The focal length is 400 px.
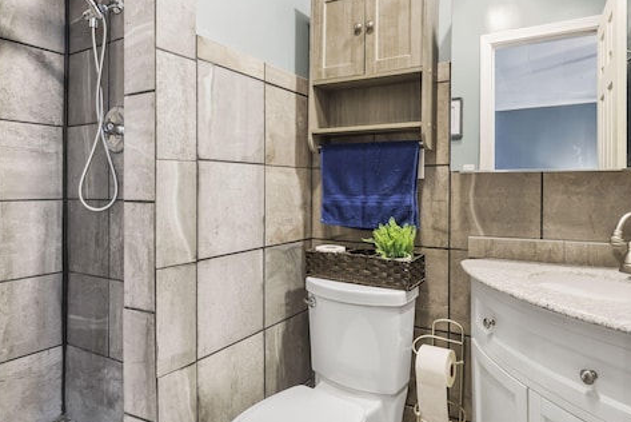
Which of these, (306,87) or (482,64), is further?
(306,87)

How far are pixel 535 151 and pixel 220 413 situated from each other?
54.8 inches

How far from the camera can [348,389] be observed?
1.52 metres

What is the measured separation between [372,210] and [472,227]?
15.4 inches

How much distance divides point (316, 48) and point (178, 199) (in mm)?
875

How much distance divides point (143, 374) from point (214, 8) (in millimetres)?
1150

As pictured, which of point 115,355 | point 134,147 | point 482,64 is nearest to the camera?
point 134,147

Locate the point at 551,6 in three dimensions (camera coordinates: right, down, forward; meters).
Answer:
(0.82, -0.71, 1.31)

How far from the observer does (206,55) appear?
1313 millimetres

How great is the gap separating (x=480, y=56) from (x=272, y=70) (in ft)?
2.63

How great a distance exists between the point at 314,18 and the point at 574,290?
138 centimetres

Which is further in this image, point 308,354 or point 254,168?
point 308,354

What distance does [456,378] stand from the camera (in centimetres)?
158

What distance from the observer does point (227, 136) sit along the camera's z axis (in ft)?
4.59

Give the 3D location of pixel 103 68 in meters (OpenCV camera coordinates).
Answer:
(-0.85, -0.58, 1.69)

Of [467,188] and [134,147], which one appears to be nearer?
[134,147]

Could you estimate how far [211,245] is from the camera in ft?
4.43

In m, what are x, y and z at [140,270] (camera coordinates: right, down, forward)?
(-0.49, 0.16, 1.20)

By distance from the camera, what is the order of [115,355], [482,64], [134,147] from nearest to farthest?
1. [134,147]
2. [482,64]
3. [115,355]

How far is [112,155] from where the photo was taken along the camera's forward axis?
1.69m

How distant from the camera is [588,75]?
49.4 inches

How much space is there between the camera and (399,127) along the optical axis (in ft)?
4.93

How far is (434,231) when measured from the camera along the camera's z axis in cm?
158
